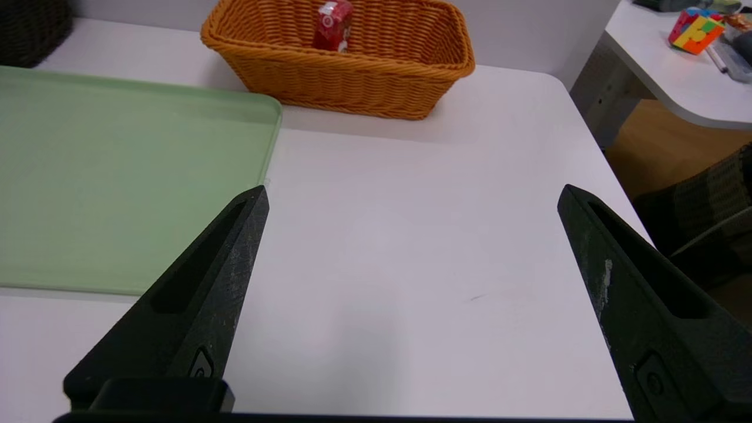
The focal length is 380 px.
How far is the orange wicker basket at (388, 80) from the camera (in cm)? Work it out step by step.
Real span ≈ 26.5 cm
Opposite edges: (225, 59), (473, 59)
Span in the image = 473 − 225 = 248 px
Depth = focal length × real span ÷ span in the image = 380 × 26.5 ÷ 248 = 40.6 cm
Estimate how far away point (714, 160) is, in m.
1.75
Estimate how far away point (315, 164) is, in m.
0.40
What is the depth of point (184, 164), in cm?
37.5
